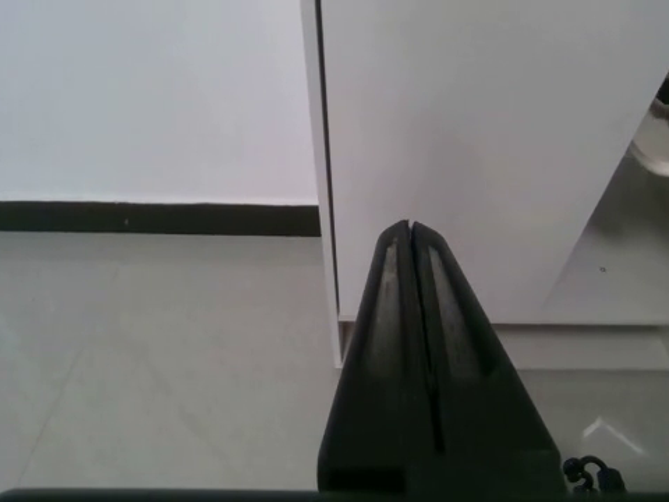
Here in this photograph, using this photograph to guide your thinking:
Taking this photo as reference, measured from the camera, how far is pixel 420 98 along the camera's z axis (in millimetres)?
293

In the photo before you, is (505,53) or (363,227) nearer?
(505,53)

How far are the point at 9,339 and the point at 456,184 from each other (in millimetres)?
634

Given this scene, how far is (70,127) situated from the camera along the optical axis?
626 mm

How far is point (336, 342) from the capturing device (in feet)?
1.716

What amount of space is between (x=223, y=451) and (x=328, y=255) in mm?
289

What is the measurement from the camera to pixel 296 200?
0.686 m

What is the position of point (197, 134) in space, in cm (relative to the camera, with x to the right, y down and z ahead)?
(-18.2, -15.4, 61.7)

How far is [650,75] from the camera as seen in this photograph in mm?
271

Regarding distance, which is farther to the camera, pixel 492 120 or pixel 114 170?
pixel 114 170

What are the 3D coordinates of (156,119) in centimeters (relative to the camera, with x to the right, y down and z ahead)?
(-23.0, -17.1, 60.7)

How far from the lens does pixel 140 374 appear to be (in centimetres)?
59.8

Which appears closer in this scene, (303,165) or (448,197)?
(448,197)

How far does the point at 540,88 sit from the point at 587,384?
0.445 m

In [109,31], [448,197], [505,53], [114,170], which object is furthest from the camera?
[114,170]

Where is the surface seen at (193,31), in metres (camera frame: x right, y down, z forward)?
(-0.158, -0.246, 0.522)

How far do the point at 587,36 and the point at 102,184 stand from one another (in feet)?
2.148

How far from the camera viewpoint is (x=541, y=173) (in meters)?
0.332

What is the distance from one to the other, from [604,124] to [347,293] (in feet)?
0.868

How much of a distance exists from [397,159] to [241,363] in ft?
1.257

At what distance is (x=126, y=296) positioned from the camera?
2.199 ft

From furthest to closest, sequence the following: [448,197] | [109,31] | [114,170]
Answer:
[114,170]
[109,31]
[448,197]

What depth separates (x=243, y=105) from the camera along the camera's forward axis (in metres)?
0.582
